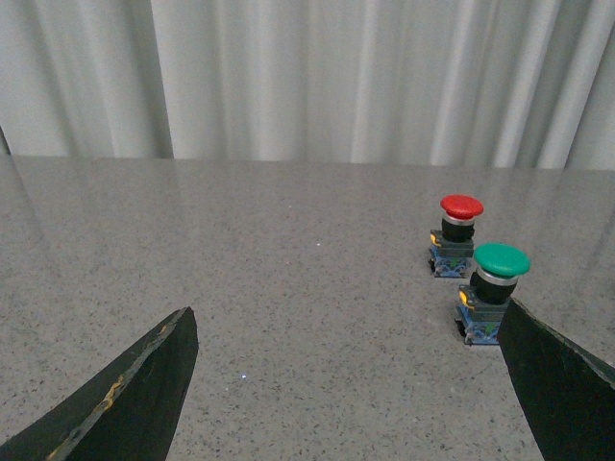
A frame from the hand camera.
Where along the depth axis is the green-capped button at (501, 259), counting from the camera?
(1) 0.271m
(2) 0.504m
(1)
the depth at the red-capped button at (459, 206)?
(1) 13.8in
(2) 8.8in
(1)
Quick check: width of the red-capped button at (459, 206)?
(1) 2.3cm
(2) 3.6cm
(2)
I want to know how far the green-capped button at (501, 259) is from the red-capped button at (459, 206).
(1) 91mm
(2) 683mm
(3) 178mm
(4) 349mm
(1)
